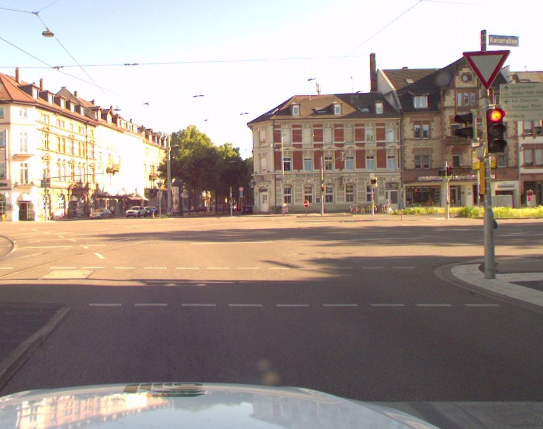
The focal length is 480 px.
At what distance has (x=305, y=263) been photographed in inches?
472

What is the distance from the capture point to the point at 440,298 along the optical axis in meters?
8.31

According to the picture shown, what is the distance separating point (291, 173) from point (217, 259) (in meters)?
47.4

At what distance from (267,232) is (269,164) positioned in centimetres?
3780

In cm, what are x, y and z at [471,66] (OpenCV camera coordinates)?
(351, -271, 995)

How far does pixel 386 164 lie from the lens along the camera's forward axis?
6202 cm

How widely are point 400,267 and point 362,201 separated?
50.3 meters

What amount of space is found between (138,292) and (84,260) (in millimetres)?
4439

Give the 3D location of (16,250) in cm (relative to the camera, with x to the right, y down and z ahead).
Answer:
(-799, 115, 1379)

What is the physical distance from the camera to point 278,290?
27.4 feet

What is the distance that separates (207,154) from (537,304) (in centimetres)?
6260

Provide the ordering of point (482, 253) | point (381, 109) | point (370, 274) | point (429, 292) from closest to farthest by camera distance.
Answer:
point (429, 292) < point (370, 274) < point (482, 253) < point (381, 109)

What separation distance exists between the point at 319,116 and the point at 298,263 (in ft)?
164

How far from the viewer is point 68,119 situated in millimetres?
63154

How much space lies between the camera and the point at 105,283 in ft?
27.5

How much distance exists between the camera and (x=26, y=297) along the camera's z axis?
22.1 feet

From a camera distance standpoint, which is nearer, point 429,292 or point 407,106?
point 429,292

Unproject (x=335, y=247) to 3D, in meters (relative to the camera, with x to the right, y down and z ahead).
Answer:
(1.79, 0.99, 15.86)

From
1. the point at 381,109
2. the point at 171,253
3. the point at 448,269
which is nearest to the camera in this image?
the point at 448,269

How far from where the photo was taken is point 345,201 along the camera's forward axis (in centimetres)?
6098

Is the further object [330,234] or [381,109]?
[381,109]

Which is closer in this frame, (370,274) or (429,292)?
(429,292)

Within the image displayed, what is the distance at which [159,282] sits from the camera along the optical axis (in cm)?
867
